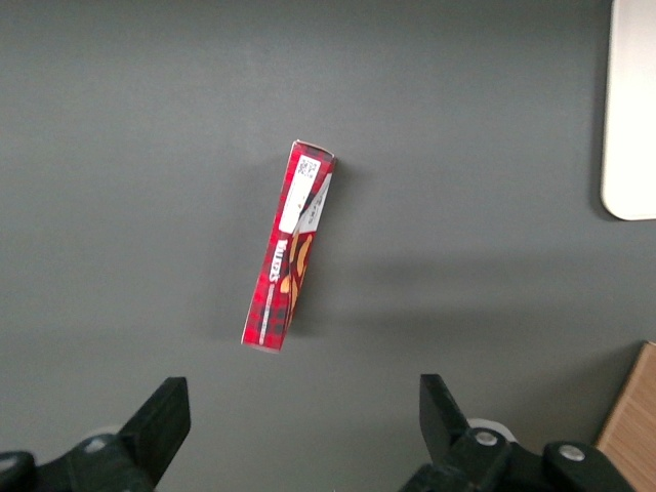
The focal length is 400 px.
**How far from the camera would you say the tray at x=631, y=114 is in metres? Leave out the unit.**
0.446

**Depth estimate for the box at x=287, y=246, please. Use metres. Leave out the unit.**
0.387

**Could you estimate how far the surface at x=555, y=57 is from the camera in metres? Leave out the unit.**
0.441

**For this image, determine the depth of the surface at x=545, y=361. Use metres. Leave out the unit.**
0.508

